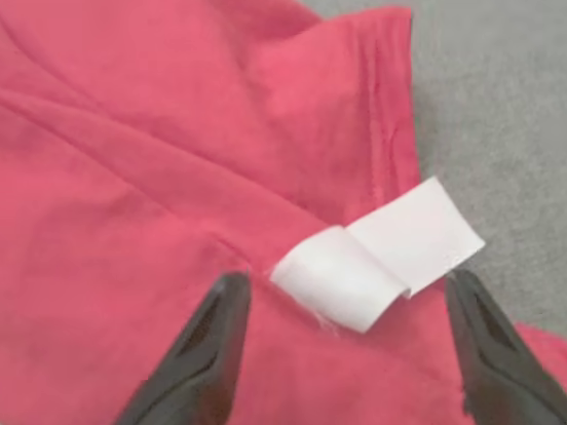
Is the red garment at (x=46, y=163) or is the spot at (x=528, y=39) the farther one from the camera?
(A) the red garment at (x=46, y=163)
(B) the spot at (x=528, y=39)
(B) the spot at (x=528, y=39)
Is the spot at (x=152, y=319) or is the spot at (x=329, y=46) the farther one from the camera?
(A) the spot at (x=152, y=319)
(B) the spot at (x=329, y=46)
(B) the spot at (x=329, y=46)
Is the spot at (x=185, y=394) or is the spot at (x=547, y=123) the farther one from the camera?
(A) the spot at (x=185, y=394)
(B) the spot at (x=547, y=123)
(B) the spot at (x=547, y=123)
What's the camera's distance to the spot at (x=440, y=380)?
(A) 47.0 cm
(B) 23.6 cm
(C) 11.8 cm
(C) 11.8 cm
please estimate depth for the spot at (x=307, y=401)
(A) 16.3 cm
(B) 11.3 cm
(B) 11.3 cm
